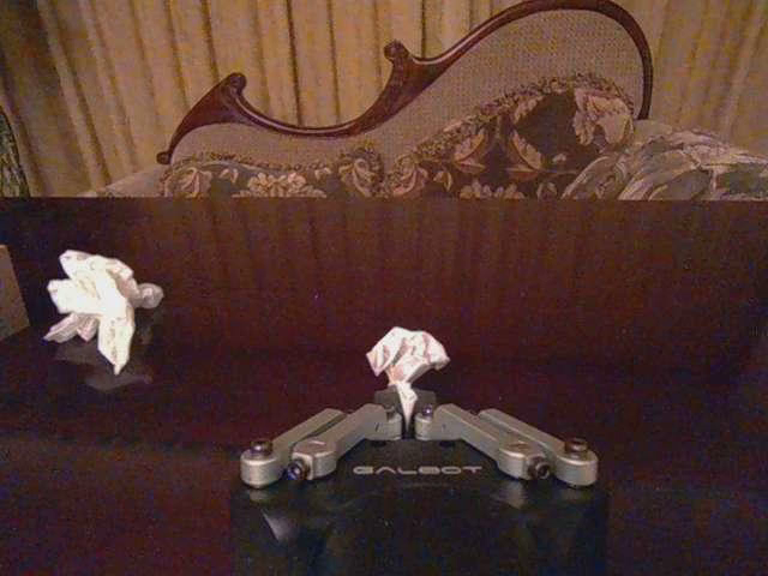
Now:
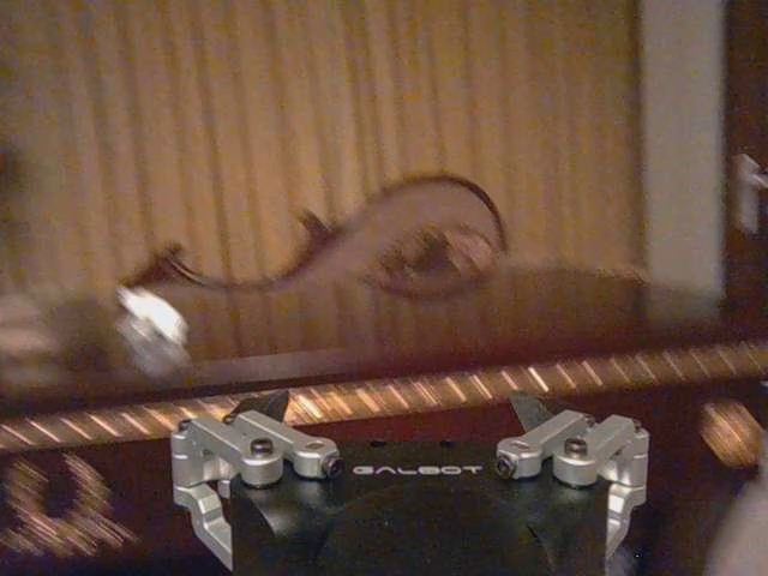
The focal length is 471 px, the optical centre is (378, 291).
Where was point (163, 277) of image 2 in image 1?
[222, 113]
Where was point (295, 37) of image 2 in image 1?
out of view
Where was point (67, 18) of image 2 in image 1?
out of view
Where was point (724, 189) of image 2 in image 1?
out of view
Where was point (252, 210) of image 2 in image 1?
[328, 29]
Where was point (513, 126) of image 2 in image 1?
out of view
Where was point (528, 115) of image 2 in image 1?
out of view
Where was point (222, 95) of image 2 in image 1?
out of view
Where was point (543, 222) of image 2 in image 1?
[702, 71]
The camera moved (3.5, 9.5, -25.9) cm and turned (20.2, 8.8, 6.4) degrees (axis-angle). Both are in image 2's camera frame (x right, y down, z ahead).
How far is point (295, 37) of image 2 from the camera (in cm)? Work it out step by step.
In image 1: out of view, so can't triangulate
Depth by eye ≈ 231.9 cm
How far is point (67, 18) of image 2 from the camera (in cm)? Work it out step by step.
In image 1: out of view, so can't triangulate
Depth by eye ≈ 224.6 cm
